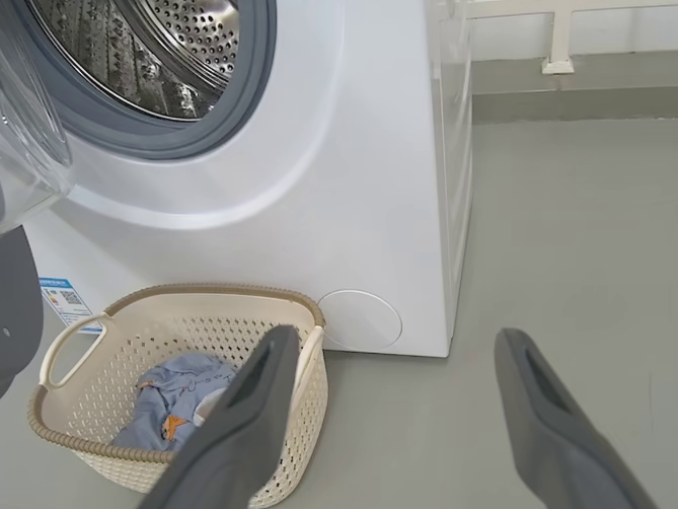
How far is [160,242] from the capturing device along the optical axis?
1.993 ft

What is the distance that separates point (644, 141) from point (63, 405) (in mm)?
1069

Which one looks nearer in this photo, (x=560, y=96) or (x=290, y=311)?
(x=290, y=311)

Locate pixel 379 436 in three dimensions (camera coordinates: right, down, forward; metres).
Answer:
(0.045, 0.203, 0.558)

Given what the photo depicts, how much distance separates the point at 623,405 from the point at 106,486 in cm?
58.1

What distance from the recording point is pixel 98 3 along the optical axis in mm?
639

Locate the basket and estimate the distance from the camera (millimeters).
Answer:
[122, 385], 623 millimeters

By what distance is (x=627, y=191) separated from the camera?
0.838 m

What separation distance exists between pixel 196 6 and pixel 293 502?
0.642 metres

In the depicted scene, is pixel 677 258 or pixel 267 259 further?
pixel 677 258

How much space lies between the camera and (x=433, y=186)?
1.495 ft

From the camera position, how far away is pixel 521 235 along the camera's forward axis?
0.792 m

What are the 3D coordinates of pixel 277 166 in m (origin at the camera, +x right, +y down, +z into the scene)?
(-0.061, -0.087, 0.511)

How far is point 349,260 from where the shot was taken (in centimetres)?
54.3

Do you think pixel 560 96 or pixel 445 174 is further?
pixel 560 96

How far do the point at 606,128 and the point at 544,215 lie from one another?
0.369 m

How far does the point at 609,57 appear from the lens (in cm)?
114.9

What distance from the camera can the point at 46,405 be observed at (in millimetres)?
529
